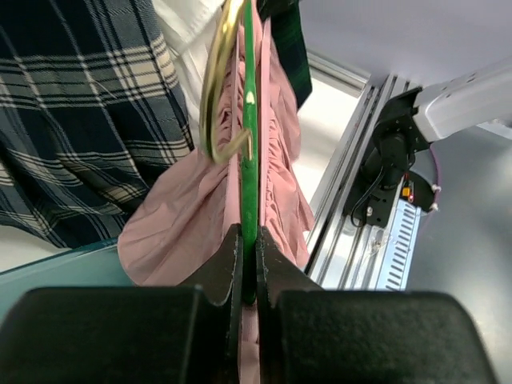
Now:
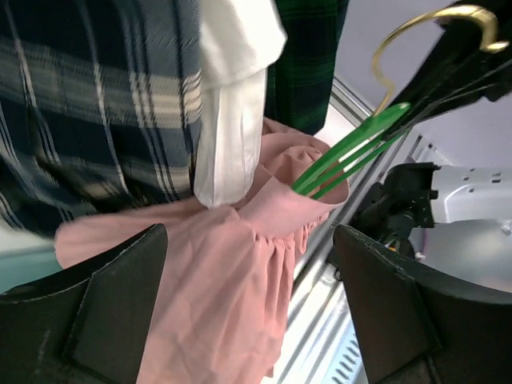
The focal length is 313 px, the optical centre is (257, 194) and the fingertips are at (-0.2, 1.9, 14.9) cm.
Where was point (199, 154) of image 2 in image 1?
[191, 125]
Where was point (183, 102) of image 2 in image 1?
[158, 66]
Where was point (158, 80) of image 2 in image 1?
[131, 50]
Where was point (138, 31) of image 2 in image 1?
[100, 7]
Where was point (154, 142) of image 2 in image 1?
[146, 113]
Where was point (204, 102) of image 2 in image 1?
[177, 70]
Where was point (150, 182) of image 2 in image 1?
[157, 160]
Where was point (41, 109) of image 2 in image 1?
[49, 108]
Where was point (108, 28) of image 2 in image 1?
[78, 13]
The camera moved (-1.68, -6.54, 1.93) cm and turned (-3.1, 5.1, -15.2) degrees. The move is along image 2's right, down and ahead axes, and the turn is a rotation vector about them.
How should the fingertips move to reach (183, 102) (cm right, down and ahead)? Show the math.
Match in image 1: (158, 66)
Lens distortion: small
Without the rotation = (158, 66) rotated by (3.1, -5.1, 15.2) degrees = (166, 15)
Parallax in y = 15 - 102 = -87 px
Pixels from centre = 15 - 194 = -179 px
Depth = (focal length * move down - pixels from centre * move ahead) / parallax = (313 * (-6.54) - (-179) * 1.93) / (-87) = (-2047.02 - (-345.47)) / (-87) = -1701.55 / (-87) = 19.6 cm
Right of the camera = (x - centre x) * depth / focal length = (183 - 257) * 19.6 / 313 = -4.6 cm
Down from the camera = (y - centre y) * depth / focal length = (102 - 194) * 19.6 / 313 = -5.8 cm
Offset = (right, down, depth) - fingertips = (-4.6, -5.8, 19.6) - (-0.2, 1.9, 14.9) = (-4.4, -7.7, 4.7) cm
Is that point where the fingertips would close? no
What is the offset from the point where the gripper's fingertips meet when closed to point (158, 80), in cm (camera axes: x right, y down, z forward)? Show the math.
Match in image 1: (131, 50)
Lens distortion: small
Without the rotation = (131, 50) rotated by (3.1, -5.1, 15.2) degrees = (141, -11)
Parallax in y = -11 - 80 = -91 px
Pixels from centre = -11 - 194 = -205 px
Depth = (focal length * move down - pixels from centre * move ahead) / parallax = (313 * (-6.54) - (-205) * 1.93) / (-91) = (-2047.02 - (-395.65)) / (-91) = -1651.37 / (-91) = 18.1 cm
Right of the camera = (x - centre x) * depth / focal length = (158 - 257) * 18.1 / 313 = -5.7 cm
Down from the camera = (y - centre y) * depth / focal length = (80 - 194) * 18.1 / 313 = -6.6 cm
Offset = (right, down, depth) - fingertips = (-5.7, -6.6, 18.1) - (-0.2, 1.9, 14.9) = (-5.5, -8.5, 3.2) cm
Is that point where the fingertips would close? no
